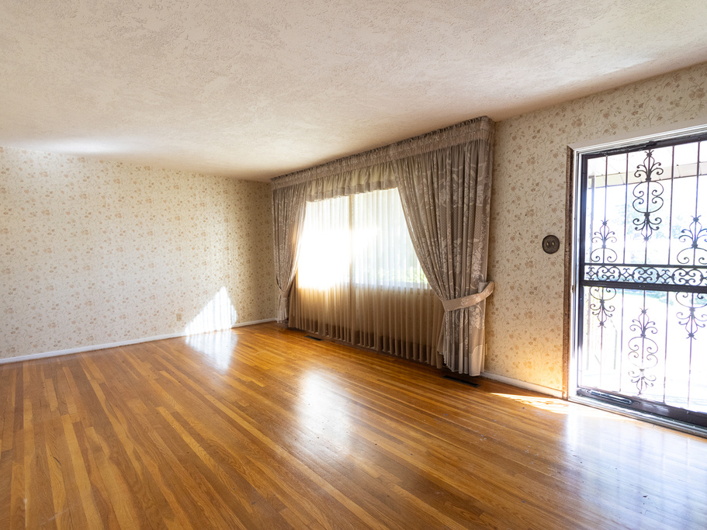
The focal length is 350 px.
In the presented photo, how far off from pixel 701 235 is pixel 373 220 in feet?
10.5

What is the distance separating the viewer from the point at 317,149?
4545mm

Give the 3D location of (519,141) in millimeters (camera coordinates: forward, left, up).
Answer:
(3313, -1601, 1185)

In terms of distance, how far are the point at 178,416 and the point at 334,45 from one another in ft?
9.92

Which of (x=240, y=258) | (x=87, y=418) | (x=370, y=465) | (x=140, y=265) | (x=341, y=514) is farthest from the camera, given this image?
(x=240, y=258)

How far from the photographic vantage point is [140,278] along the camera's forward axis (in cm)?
551

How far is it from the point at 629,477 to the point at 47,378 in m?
5.36

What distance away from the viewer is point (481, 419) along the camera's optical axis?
2.77m

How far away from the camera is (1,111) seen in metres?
3.33

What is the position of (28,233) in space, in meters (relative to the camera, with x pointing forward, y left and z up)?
(4.70, 4.10, 0.39)

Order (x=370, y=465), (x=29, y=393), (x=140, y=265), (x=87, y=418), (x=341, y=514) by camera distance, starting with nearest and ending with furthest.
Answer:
1. (x=341, y=514)
2. (x=370, y=465)
3. (x=87, y=418)
4. (x=29, y=393)
5. (x=140, y=265)

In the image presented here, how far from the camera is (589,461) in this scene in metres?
2.17

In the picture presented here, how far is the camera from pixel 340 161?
16.4 ft

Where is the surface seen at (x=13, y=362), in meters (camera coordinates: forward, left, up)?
(4.65, 4.23, -1.22)

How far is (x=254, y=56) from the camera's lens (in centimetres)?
234

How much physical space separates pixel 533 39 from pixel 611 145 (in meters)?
1.33

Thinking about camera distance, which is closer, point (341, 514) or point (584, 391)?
point (341, 514)

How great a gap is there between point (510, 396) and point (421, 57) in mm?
2896

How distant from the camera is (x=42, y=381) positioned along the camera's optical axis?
396 centimetres

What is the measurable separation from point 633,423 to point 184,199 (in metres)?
6.30

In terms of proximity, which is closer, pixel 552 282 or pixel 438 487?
pixel 438 487

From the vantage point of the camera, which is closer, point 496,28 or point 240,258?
point 496,28

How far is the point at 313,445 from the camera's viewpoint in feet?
8.12
